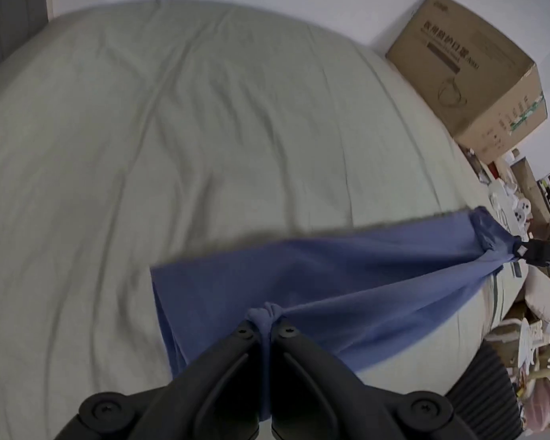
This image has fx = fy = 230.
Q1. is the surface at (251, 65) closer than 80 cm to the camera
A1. yes

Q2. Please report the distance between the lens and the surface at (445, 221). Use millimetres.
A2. 332 mm

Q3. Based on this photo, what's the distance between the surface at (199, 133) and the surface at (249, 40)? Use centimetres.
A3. 35.3 cm

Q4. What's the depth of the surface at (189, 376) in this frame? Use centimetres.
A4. 5.8 cm

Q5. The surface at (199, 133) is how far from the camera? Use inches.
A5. 9.1 in

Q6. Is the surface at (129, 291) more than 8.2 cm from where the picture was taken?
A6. yes

